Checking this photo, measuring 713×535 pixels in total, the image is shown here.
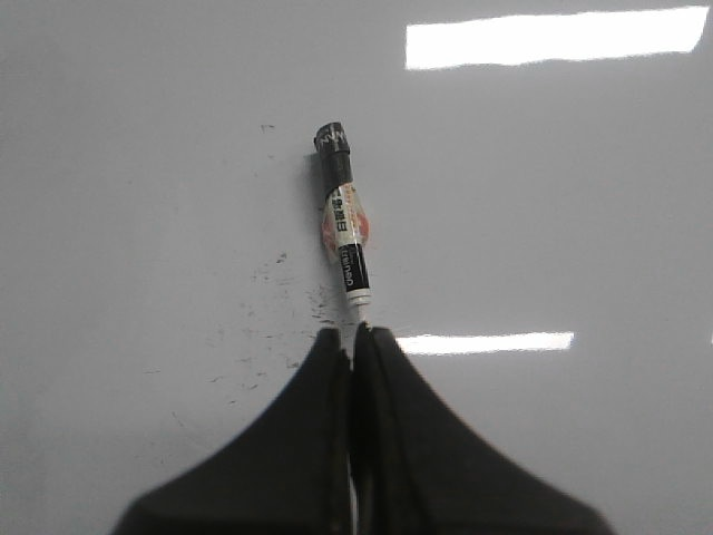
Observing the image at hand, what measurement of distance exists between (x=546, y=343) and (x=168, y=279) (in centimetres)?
24.0

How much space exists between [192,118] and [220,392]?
18.3cm

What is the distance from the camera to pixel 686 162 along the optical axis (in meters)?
0.370

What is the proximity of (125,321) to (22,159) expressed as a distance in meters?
0.132

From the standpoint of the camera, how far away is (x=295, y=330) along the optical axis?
343 mm

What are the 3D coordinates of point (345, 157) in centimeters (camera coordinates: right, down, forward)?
(-0.7, -5.6, 35.0)

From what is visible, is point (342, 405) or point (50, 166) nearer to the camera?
point (342, 405)

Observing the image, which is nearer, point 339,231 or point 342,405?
point 342,405

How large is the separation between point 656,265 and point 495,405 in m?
0.140

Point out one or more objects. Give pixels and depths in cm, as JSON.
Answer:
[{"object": "whiteboard", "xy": [556, 201], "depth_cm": 36.6}, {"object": "black-and-white marker", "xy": [349, 227], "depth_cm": 33.7}]

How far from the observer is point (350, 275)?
329 mm

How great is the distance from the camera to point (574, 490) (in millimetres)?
315

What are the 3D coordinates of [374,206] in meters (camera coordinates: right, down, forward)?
(0.012, -0.026, 0.367)

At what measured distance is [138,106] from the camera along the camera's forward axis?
0.377 m

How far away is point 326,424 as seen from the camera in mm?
74

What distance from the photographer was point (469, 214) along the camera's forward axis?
0.365 m

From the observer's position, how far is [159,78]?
38.1cm
